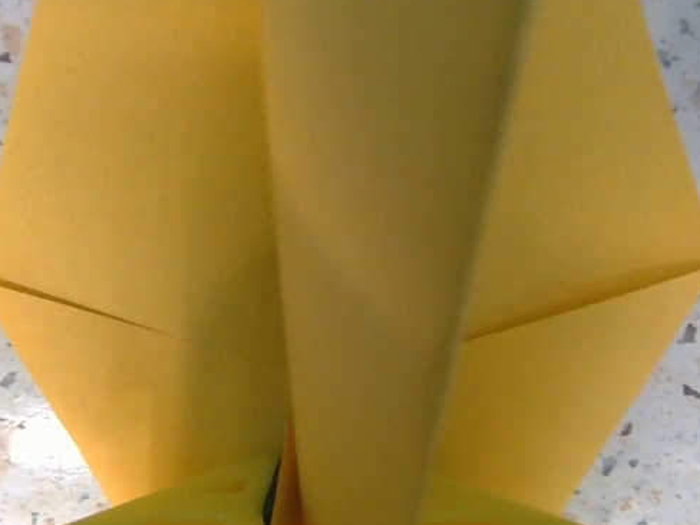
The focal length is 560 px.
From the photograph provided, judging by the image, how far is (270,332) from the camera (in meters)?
0.086

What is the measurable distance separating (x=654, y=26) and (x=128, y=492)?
0.355ft

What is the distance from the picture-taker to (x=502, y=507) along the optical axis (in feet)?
0.233

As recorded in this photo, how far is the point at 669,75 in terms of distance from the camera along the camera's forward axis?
8.6 centimetres

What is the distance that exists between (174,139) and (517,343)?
60mm

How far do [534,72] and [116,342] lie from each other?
7.4 centimetres

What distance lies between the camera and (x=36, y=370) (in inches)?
3.32

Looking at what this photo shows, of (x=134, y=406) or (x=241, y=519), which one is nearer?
(x=241, y=519)

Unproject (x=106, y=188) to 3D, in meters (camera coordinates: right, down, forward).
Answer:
(-0.036, -0.011, 0.081)

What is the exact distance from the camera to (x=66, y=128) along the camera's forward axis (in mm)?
79

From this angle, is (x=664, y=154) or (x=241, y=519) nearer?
(x=241, y=519)

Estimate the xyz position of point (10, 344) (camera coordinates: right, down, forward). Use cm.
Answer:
(-5.4, 1.3, 8.4)

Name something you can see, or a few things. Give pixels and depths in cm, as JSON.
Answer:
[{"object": "paper plane", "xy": [164, 213], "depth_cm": 8.2}]

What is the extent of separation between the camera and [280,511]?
0.071 m

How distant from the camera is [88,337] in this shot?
84 mm

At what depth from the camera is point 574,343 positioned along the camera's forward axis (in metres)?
0.090

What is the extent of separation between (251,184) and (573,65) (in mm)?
49
